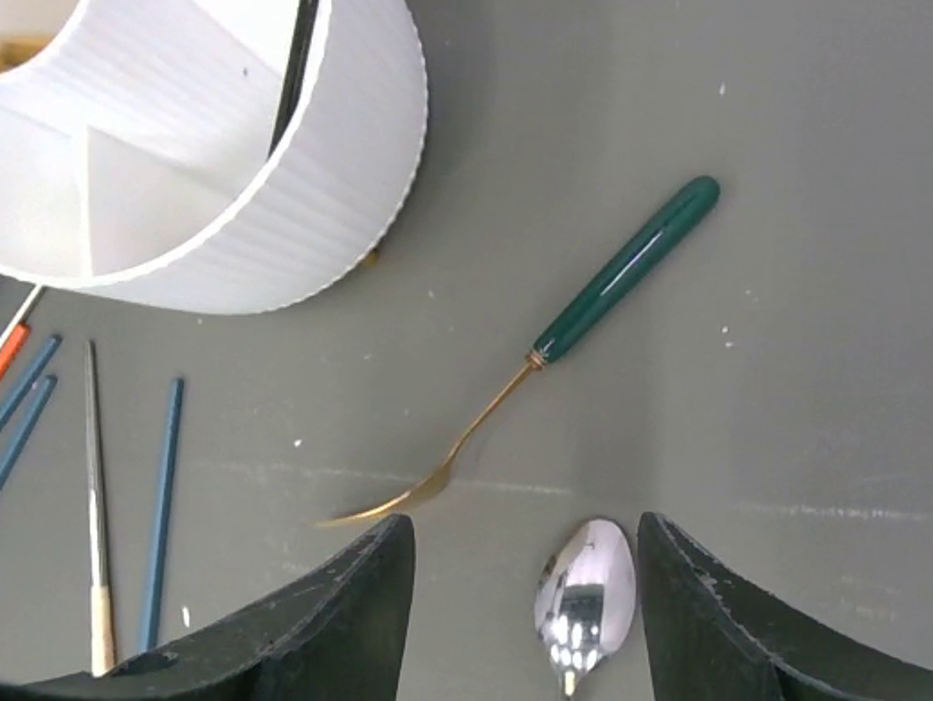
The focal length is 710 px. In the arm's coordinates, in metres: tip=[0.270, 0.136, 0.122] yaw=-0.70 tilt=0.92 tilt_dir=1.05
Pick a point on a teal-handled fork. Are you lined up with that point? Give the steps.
Teal-handled fork: at (588, 309)
Spot straight below the gripper: (595, 496)
Error right in the picture ≈ -0.001 m
Error up in the picture ≈ 0.066 m
Picture right, in the arm's axes = (cos(yaw), sin(yaw)) = (cos(-0.70), sin(-0.70)) = (0.765, -0.644)
Picture up, in the arm's axes = (-sin(yaw), cos(yaw)) = (0.644, 0.765)
Move = error right × picture right + error up × picture up = -0.001 × (0.765, -0.644) + 0.066 × (0.644, 0.765) = (0.042, 0.051) m
Target = tip + move = (0.270, 0.136) + (0.042, 0.051) = (0.312, 0.187) m
Distance to move = √(0.042² + 0.051²) = 0.066 m
Lined up (within 0.02 m)? 0.066 ≥ 0.02, so no
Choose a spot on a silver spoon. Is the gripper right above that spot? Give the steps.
Silver spoon: at (586, 597)
Spot straight below the gripper: (595, 496)
Error right in the picture ≈ -0.002 m
Error up in the picture ≈ -0.036 m
Picture right, in the arm's axes = (cos(yaw), sin(yaw)) = (cos(-0.70), sin(-0.70)) = (0.765, -0.644)
Picture up, in the arm's axes = (-sin(yaw), cos(yaw)) = (0.644, 0.765)
Move = error right × picture right + error up × picture up = -0.002 × (0.765, -0.644) + (-0.036) × (0.644, 0.765) = (-0.025, -0.026) m
Target = tip + move = (0.270, 0.136) + (-0.025, -0.026) = (0.245, 0.110) m
Distance to move = √((-0.025)² + (-0.026)²) = 0.036 m
Lined up (within 0.02 m)? 0.036 ≥ 0.02, so no
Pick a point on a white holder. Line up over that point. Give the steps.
White holder: at (272, 191)
Spot straight below the gripper: (595, 496)
Error right in the picture ≈ -0.071 m
Error up in the picture ≈ 0.083 m
Picture right, in the arm's axes = (cos(yaw), sin(yaw)) = (cos(-0.70), sin(-0.70)) = (0.765, -0.644)
Picture up, in the arm's axes = (-sin(yaw), cos(yaw)) = (0.644, 0.765)
Move = error right × picture right + error up × picture up = -0.071 × (0.765, -0.644) + 0.083 × (0.644, 0.765) = (-0.001, 0.109) m
Target = tip + move = (0.270, 0.136) + (-0.001, 0.109) = (0.269, 0.245) m
Distance to move = √((-0.001)² + 0.109²) = 0.109 m
Already lined up (within 0.02 m)? 0.109 ≥ 0.02, so no
